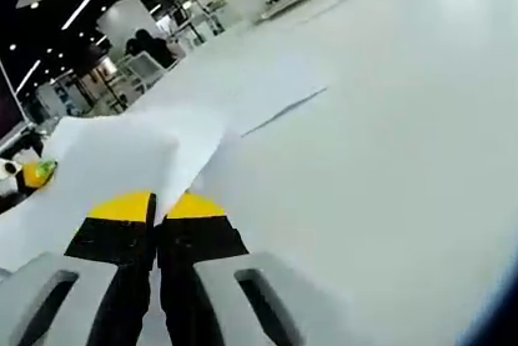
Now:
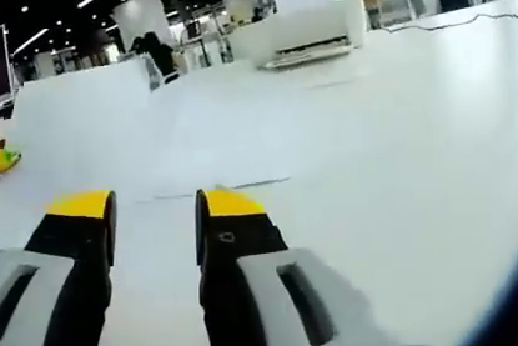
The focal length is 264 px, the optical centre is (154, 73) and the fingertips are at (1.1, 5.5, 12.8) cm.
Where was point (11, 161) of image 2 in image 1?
[49, 172]
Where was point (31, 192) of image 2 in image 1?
[71, 201]
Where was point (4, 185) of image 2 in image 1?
[44, 198]
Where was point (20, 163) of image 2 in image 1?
[57, 171]
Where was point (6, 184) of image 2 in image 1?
[46, 196]
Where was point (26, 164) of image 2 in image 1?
[59, 170]
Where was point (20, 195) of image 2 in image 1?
[61, 204]
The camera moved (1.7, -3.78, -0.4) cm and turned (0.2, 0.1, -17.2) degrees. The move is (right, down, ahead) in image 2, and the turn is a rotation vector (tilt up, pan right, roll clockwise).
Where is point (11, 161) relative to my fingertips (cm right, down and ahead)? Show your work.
Same point in image 1: (49, 172)
Lens distortion: too large to triangulate
Depth by eye ~ 28.4 cm
Right of the camera ~ -18.0 cm
Down from the camera ~ 11.2 cm
Offset = (right, down, depth) - fingertips = (-18.0, 11.2, 28.4) - (1.1, 5.5, 12.8) = (-19.1, 5.7, 15.6) cm
If I closed now, would that point be between the fingertips? no
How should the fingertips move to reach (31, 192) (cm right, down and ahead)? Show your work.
Same point in image 1: (71, 201)
Lens distortion: too large to triangulate
Depth by eye ~ 25.6 cm
Right of the camera ~ -14.0 cm
Down from the camera ~ 13.7 cm
Offset = (right, down, depth) - fingertips = (-14.0, 13.7, 25.6) - (1.1, 5.5, 12.8) = (-15.1, 8.2, 12.8) cm
If I closed now, would that point be between the fingertips? no
